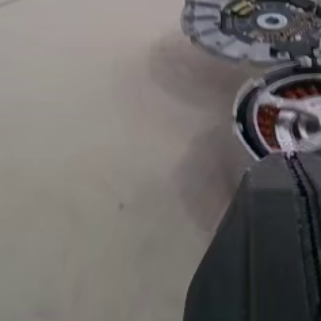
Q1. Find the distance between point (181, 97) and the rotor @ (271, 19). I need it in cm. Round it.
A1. 7 centimeters.

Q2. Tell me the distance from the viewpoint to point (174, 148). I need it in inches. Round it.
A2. 8 inches.

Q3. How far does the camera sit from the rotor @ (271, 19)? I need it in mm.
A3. 256 millimeters.

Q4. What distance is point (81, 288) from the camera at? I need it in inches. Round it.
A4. 6 inches.

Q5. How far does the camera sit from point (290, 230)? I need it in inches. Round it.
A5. 3 inches.

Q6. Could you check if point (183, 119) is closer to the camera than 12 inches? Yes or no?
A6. Yes.

